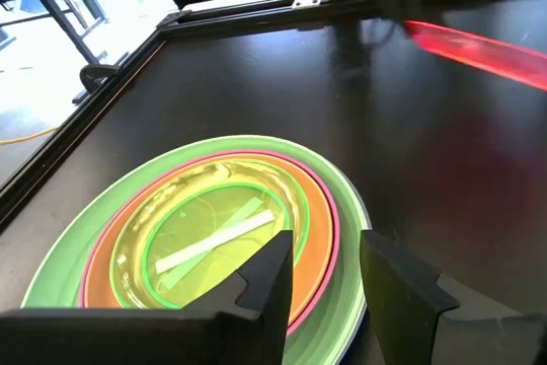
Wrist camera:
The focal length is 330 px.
To be level with the large green plate seen at (317,344), the gripper must still advance 0.048 meters.
In the eye-in-hand camera, the up/down gap between the gripper's aim and the large green plate seen at (317,344) is 0.093 meters down.
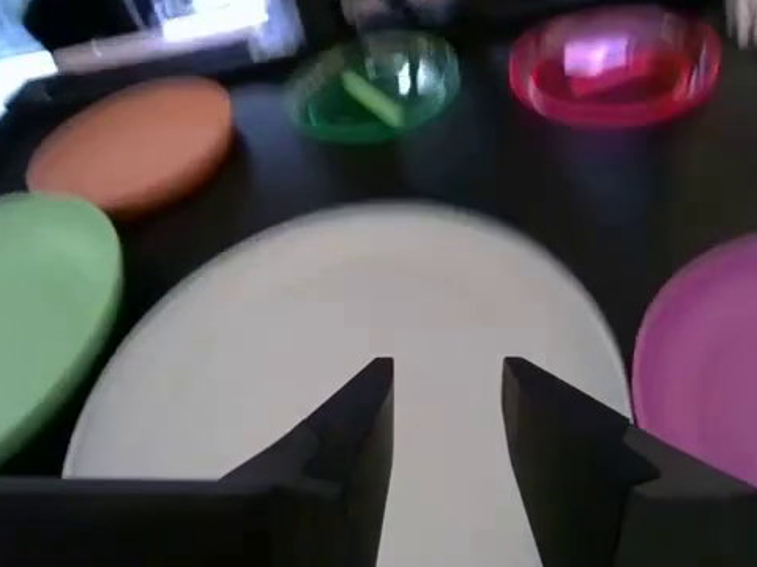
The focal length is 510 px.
To be level with the white plate seen at (406,282), the gripper must still advance 0.197 meters.
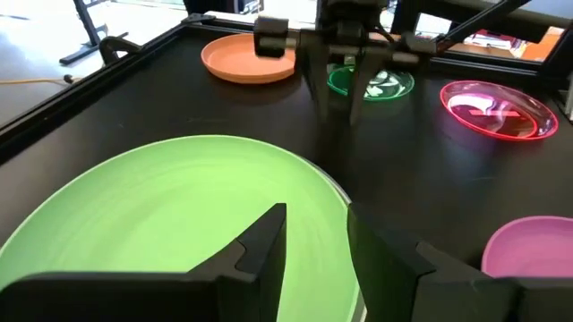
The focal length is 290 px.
To be level with the large green plate seen at (148,214), the gripper must still advance 0.142 meters.
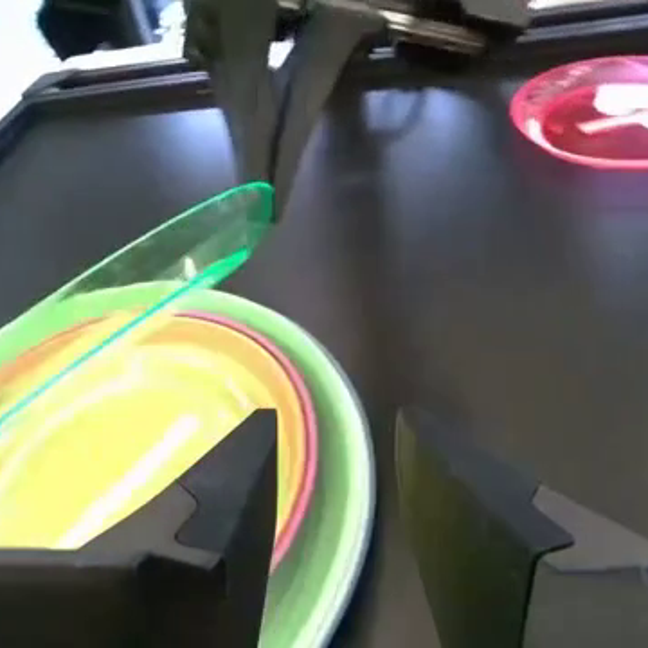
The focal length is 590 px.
To be level with the large green plate seen at (314,578), the gripper must still advance 0.072 meters.
